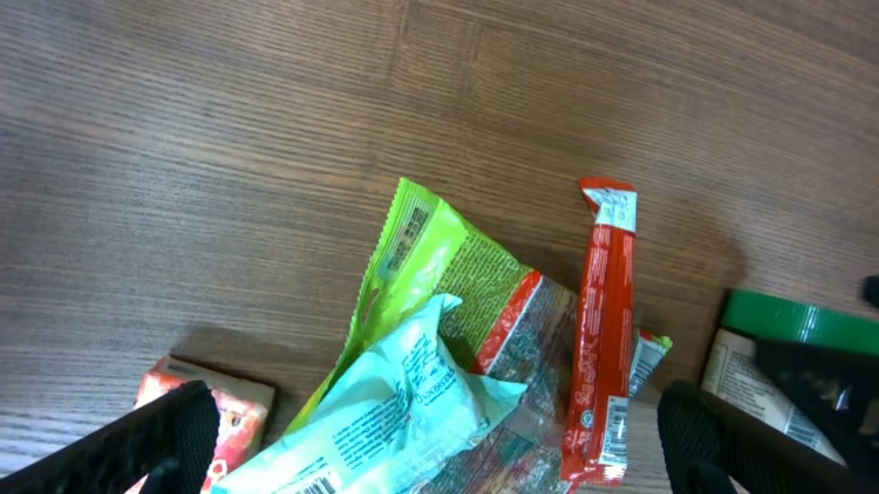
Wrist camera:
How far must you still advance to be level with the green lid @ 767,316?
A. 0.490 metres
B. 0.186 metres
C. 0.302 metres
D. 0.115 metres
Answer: D. 0.115 metres
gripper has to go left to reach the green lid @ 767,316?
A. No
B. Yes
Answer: A. No
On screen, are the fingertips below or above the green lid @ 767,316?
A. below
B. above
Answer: A. below
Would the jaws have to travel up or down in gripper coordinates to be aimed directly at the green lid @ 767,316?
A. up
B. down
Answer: B. down
